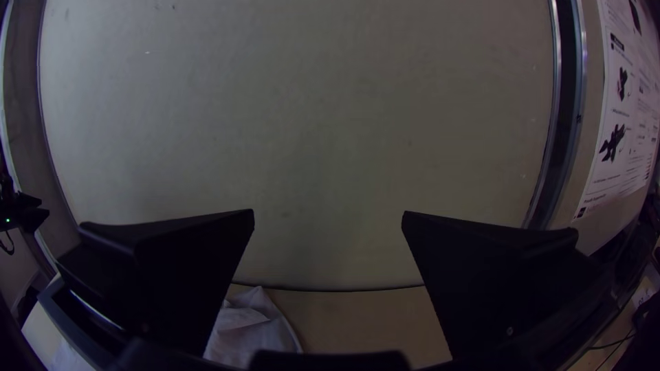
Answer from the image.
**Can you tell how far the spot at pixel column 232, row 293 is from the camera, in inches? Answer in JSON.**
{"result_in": 15.9}

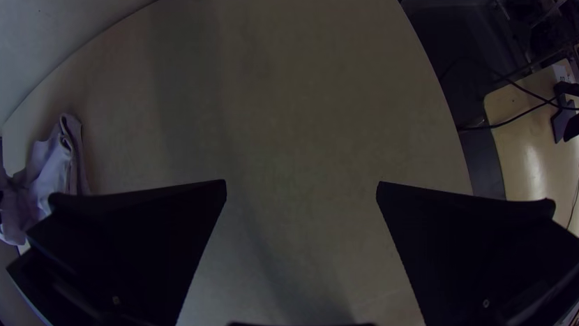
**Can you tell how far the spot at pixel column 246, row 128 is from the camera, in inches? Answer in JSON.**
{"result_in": 12.0}

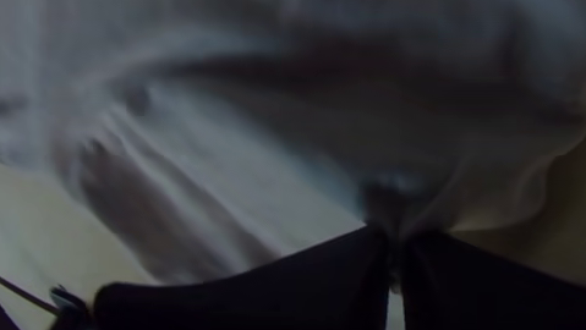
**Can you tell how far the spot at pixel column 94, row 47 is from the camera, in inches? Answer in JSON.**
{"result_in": 5.4}

